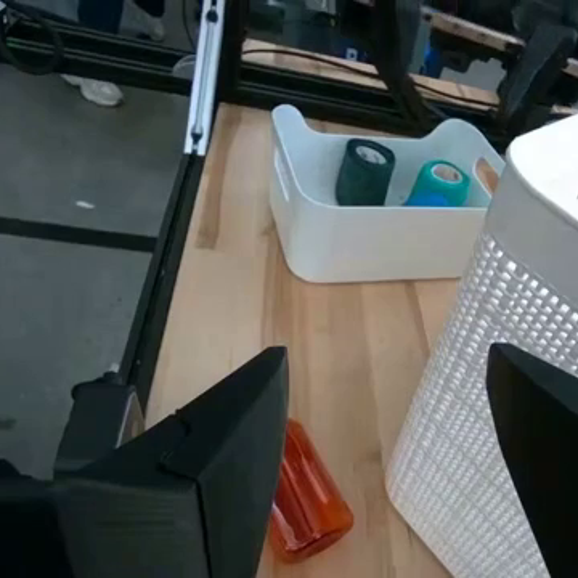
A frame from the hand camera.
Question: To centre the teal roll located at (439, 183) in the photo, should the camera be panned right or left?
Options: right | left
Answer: right

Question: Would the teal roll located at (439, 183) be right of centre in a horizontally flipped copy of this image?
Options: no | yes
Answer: no

